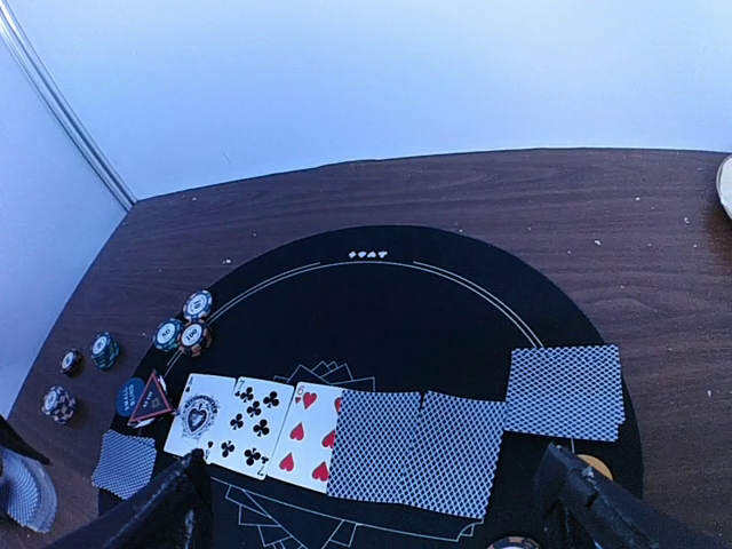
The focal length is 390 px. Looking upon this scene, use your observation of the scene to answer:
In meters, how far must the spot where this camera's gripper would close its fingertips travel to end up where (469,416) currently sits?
0.187

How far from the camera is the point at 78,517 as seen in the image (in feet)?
0.884

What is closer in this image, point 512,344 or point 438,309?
point 512,344

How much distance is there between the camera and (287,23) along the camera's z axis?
0.390 m

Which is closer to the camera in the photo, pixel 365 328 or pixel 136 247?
pixel 365 328

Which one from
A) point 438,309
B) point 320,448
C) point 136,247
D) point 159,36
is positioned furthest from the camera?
point 136,247

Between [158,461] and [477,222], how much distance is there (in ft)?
1.284

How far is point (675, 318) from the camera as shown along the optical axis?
25.1 centimetres

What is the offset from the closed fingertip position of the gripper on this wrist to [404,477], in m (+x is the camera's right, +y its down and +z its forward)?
(0.021, 0.086, 0.147)

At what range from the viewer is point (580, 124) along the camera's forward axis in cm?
39.9

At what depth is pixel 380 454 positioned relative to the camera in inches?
10.21

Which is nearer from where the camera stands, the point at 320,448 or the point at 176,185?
the point at 320,448

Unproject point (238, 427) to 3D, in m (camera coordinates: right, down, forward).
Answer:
(-0.114, 0.133, 0.301)

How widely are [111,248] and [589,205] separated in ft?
2.414

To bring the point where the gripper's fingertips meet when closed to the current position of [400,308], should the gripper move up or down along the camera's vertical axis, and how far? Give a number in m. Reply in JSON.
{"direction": "up", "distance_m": 0.023}

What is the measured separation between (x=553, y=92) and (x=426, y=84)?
0.150 meters

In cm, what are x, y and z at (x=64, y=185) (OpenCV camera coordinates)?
(-58.4, -16.3, 56.6)

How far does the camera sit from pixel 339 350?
1.076ft

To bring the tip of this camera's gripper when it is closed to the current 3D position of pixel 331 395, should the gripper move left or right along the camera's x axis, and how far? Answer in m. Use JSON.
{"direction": "left", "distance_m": 0.034}

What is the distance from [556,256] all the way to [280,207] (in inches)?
13.47

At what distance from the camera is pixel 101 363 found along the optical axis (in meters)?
0.395

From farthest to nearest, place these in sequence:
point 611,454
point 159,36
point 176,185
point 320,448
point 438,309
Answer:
point 176,185 → point 159,36 → point 438,309 → point 320,448 → point 611,454

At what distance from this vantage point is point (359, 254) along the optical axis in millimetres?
396

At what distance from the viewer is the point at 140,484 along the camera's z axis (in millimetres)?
282

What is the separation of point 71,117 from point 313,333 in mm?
659

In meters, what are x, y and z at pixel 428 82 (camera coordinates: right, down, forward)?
(0.067, -0.222, 0.417)

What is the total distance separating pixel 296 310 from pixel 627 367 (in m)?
0.297
